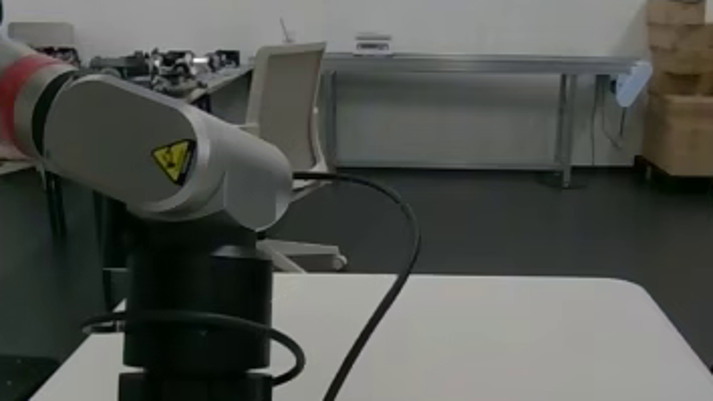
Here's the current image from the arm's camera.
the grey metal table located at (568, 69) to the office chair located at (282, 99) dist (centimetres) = 248
